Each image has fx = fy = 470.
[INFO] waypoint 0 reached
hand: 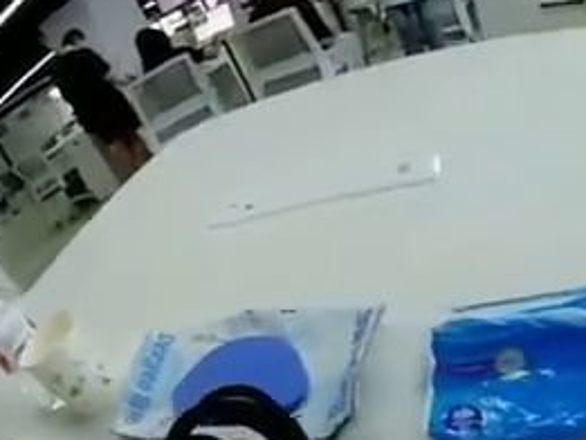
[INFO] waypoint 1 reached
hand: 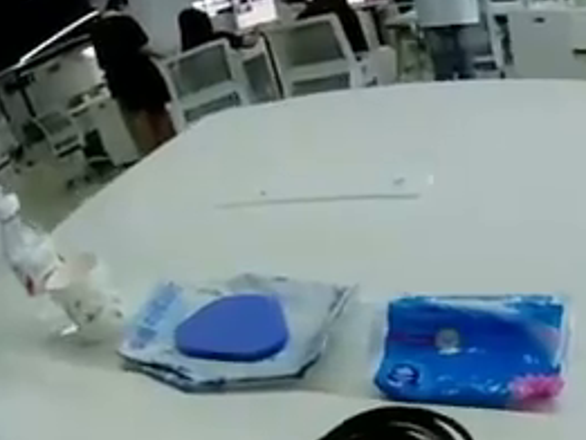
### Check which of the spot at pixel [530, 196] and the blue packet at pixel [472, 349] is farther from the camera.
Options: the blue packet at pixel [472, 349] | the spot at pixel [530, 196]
the spot at pixel [530, 196]

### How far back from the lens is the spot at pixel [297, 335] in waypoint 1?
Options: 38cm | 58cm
38cm

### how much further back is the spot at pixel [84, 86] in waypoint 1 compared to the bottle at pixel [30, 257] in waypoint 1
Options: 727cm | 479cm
479cm

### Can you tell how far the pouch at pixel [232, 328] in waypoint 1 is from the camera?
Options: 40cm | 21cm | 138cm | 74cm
40cm

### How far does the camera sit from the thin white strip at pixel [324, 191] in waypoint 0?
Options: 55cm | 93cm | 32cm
55cm

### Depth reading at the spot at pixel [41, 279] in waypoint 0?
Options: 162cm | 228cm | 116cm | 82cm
82cm

